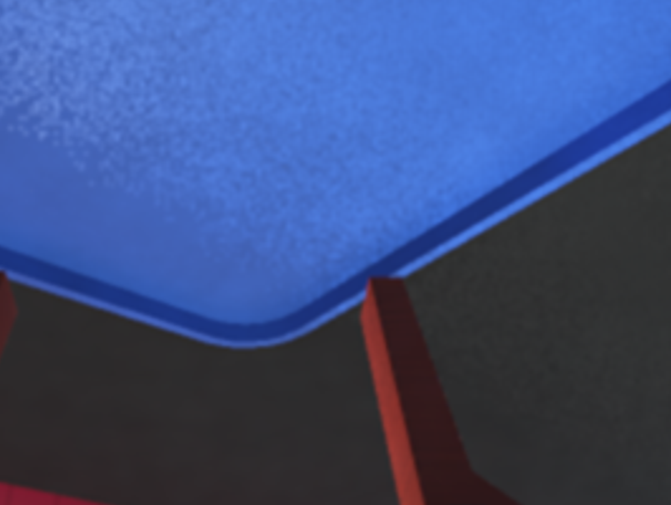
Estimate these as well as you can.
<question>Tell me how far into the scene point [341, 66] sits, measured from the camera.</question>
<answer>8.3 in</answer>
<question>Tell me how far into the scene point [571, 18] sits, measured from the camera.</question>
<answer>8.3 in</answer>
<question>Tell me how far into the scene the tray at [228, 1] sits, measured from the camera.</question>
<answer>7.2 in</answer>
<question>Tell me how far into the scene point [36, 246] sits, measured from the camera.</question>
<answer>10.3 in</answer>
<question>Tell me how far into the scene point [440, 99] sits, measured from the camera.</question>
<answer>9.0 in</answer>
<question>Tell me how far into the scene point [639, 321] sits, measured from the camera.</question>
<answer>15.9 in</answer>
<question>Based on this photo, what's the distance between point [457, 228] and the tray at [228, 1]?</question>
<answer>5.7 in</answer>
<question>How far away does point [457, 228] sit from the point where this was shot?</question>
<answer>11.1 in</answer>
